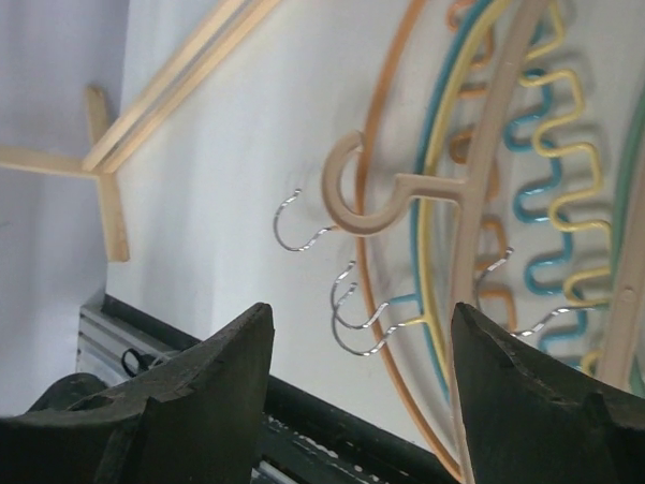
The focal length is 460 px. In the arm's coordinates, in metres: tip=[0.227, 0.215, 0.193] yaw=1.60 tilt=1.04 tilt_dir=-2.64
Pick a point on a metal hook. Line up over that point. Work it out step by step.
Metal hook: pixel (292, 249)
Spot straight below the gripper: (542, 279)
Error right in the image ≈ -0.211 m
Error up in the image ≈ 0.019 m
Image right, in the arm's axes = (cos(yaw), sin(yaw)) = (cos(1.60), sin(1.60)) = (-0.029, 1.000)
Image up, in the arm's axes = (-sin(yaw), cos(yaw)) = (-1.000, -0.029)
Move = error right × image right + error up × image up = -0.211 × (-0.029, 1.000) + 0.019 × (-1.000, -0.029) = (-0.013, -0.212) m
Target = tip + move = (0.227, 0.215) + (-0.013, -0.212) = (0.214, 0.003) m
Length of the move = √((-0.013)² + (-0.212)²) = 0.212 m
Lined up to begin with (within 0.02 m)? 0.212 ≥ 0.02, so no
